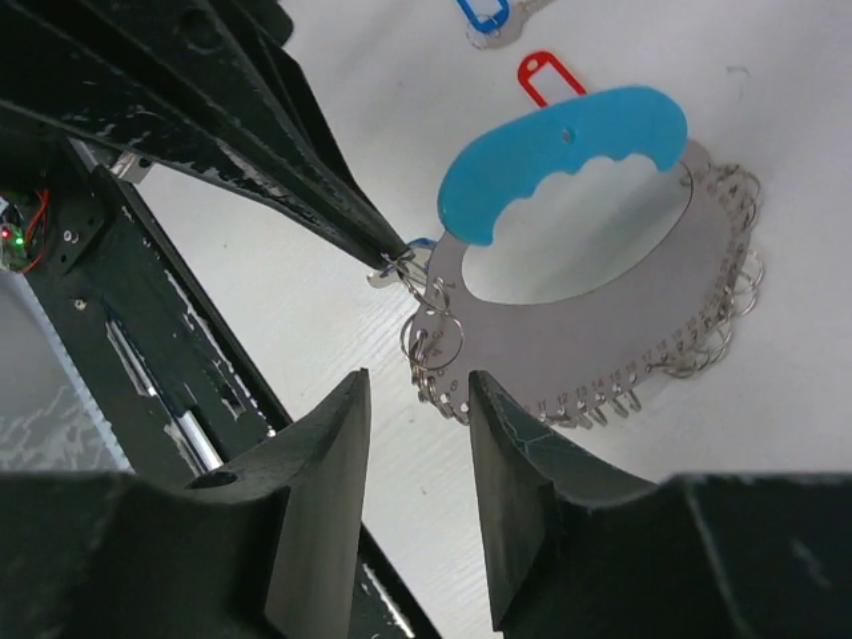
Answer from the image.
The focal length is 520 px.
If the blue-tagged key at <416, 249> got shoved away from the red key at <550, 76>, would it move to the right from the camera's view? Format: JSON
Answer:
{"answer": "no"}
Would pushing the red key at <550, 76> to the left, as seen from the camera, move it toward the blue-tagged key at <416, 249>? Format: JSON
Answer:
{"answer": "yes"}
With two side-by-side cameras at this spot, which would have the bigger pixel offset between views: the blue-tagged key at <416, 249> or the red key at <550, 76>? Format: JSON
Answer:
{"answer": "the blue-tagged key"}
